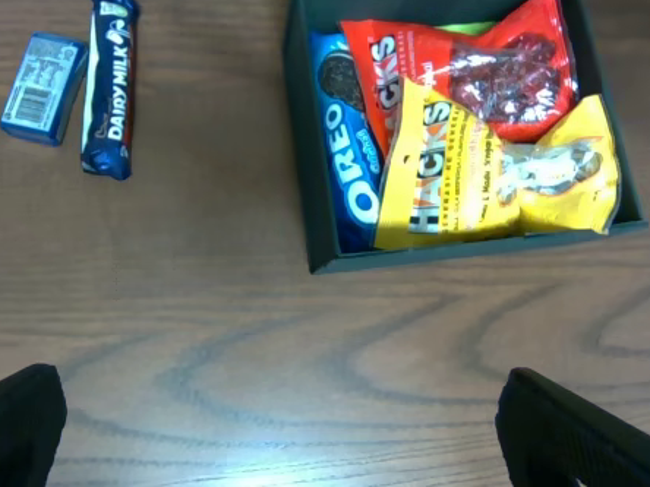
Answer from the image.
distance from the small blue box at (34, 119) to the small blue packet at (116, 12) (cm) ... 10.0
the small blue box at (34, 119) maximum length (cm) ... 8.0
